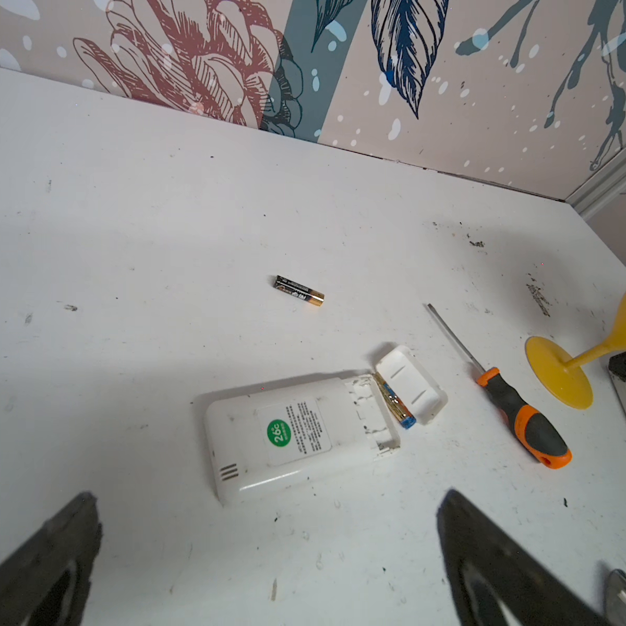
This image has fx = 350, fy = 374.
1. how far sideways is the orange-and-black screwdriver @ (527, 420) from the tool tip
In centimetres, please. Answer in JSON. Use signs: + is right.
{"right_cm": 20.9}
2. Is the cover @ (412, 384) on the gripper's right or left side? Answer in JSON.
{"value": "right"}
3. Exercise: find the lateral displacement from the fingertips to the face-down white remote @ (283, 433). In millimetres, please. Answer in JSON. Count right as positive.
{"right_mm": 12}
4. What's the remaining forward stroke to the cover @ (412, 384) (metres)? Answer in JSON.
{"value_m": 0.163}
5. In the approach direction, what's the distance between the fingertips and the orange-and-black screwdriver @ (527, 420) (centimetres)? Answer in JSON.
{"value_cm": 14.6}
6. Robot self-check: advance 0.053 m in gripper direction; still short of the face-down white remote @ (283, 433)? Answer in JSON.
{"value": true}
